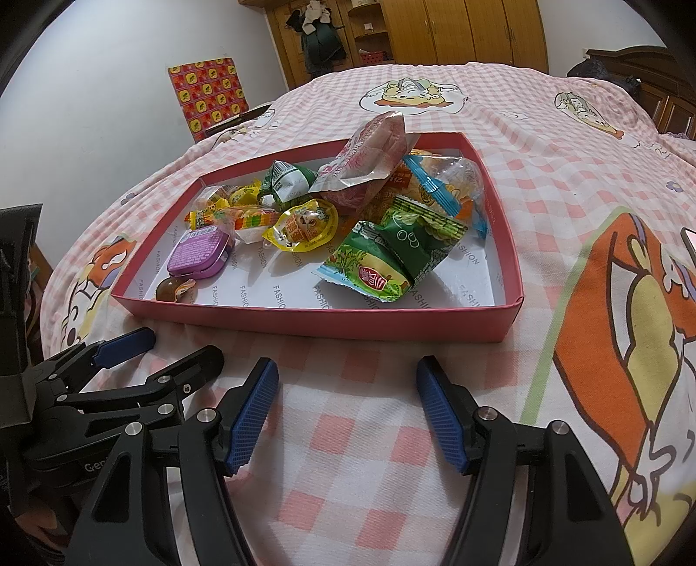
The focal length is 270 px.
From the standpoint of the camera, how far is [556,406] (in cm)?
7.9

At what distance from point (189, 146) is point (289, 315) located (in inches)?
87.03

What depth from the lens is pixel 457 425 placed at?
0.070 metres

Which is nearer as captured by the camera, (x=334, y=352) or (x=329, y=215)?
(x=334, y=352)

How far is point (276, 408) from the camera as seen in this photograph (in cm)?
11.4

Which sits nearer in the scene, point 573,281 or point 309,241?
point 573,281

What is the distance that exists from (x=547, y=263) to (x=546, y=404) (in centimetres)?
7.9

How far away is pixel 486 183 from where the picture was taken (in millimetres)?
135

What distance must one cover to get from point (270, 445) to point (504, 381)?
0.106 meters

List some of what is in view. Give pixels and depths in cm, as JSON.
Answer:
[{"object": "purple tin", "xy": [198, 254], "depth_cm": 17.5}, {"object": "brown round sweet", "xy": [172, 289], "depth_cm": 16.7}, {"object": "pink peach pack", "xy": [373, 147], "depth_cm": 13.7}, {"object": "yellow jelly cup", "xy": [304, 224], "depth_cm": 16.1}, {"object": "shallow red box", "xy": [304, 325], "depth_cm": 11.8}]

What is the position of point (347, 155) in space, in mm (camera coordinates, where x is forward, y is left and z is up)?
(143, 1, 81)

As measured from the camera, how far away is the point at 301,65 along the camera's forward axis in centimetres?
245.5

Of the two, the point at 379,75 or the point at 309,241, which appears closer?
the point at 309,241

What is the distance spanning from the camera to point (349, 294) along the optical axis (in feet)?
0.468

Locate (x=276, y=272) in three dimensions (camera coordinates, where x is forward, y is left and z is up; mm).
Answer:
(167, 46, 13)

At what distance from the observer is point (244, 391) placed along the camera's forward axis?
8.8 cm

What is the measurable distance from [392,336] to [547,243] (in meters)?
0.112

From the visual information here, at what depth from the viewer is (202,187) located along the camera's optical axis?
260 mm
